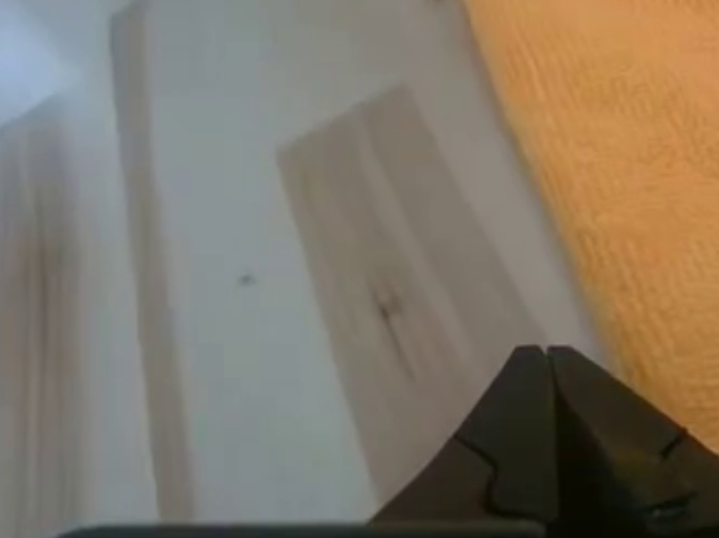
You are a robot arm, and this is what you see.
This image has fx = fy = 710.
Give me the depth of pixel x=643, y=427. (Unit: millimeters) The camera is 73 millimeters from pixel x=643, y=427.
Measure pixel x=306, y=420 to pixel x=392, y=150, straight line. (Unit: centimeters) I get 6.5 centimeters.
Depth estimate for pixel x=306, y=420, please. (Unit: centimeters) Depth: 14.3 centimeters.
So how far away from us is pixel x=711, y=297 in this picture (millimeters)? It's 114 millimeters away.
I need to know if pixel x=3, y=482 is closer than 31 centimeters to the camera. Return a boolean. true
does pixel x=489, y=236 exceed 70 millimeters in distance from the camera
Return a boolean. true
